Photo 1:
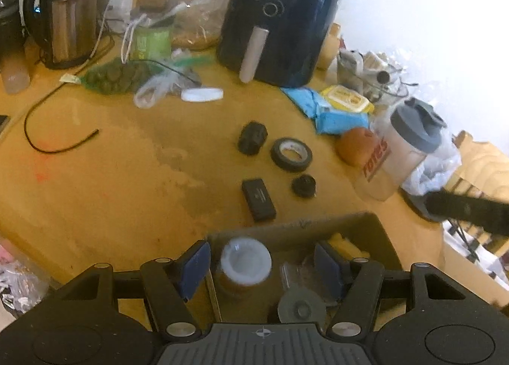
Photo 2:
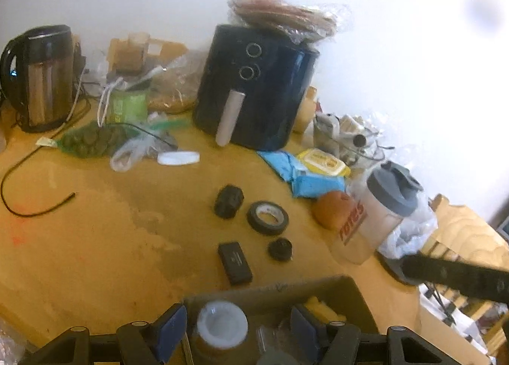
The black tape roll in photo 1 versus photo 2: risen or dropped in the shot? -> risen
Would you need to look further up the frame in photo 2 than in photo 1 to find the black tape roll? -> no
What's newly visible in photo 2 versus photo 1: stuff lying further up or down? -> up
